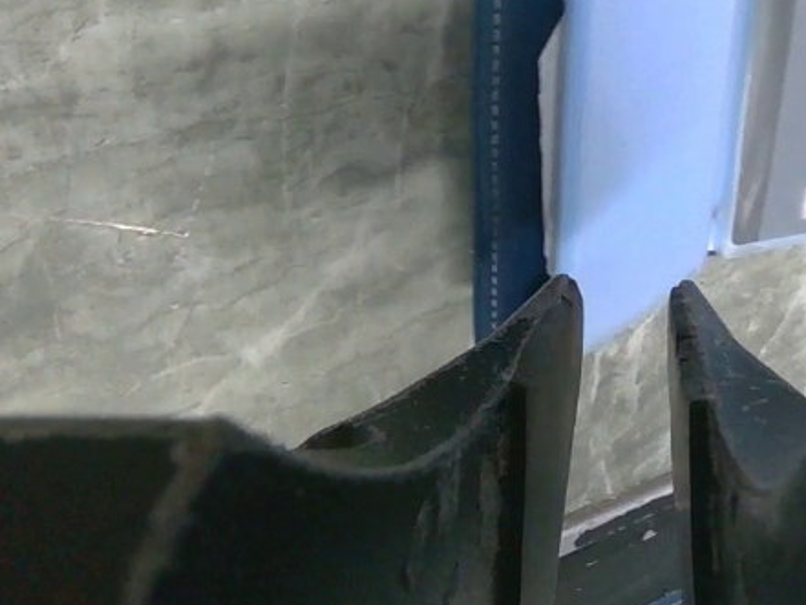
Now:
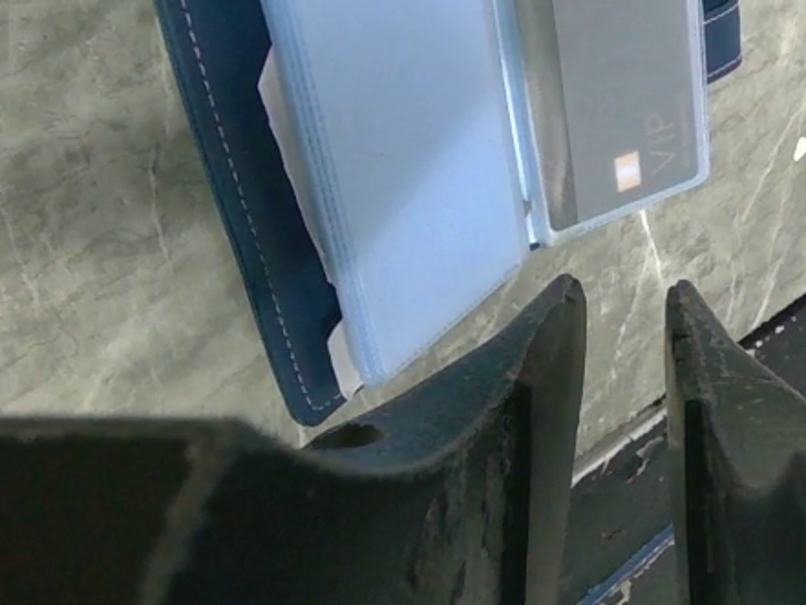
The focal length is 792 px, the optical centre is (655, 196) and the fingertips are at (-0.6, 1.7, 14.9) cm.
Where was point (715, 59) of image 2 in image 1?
out of view
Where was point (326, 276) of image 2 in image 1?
[544, 241]
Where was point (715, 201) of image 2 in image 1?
out of view
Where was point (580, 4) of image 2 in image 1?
out of view
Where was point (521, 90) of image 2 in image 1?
[740, 103]
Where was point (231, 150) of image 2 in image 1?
[498, 113]
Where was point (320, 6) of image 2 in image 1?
out of view
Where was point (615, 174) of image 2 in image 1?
[803, 201]
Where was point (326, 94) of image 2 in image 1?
[593, 75]
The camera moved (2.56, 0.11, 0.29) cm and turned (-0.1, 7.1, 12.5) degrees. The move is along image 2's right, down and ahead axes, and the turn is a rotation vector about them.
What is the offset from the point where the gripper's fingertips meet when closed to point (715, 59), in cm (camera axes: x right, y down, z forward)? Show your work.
Match in image 1: out of view, so can't triangulate
Estimated depth ≈ 24.6 cm
Right of the camera = (x - centre x) × depth / focal length = (715 - 655) × 24.6 / 792 = 1.9 cm
Down from the camera = (y - centre y) × depth / focal length = (59 - 196) × 24.6 / 792 = -4.3 cm
From the fingertips = (right, down, depth) - fingertips = (1.9, -4.3, 24.6) - (-0.6, 1.7, 14.9) = (2.5, -6.0, 9.7) cm
Between the fingers? no
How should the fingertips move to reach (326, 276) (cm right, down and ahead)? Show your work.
Match in image 1: (544, 241)
Lens distortion: small
Corrected for the turn = (544, 241) rotated by (0.1, -7.1, -12.5) degrees = (455, 275)
Shift in x = 455 - 326 = 129 px
Pixels from centre = 455 - 655 = -200 px
Depth = (focal length × move right - pixels from centre × move ahead) / shift = (792 × 2.56 - (-200) × 0.29) / 129 = (2027.52 - (-58)) / 129 = 2085.52 / 129 = 16.2 cm
Right of the camera = (x - centre x) × depth / focal length = (326 - 655) × 16.2 / 792 = -6.7 cm
Down from the camera = (y - centre y) × depth / focal length = (276 - 196) × 16.2 / 792 = 1.6 cm
From the fingertips = (right, down, depth) - fingertips = (-6.7, 1.6, 16.2) - (-0.6, 1.7, 14.9) = (-6.1, -0.1, 1.3) cm
Between the fingers? no
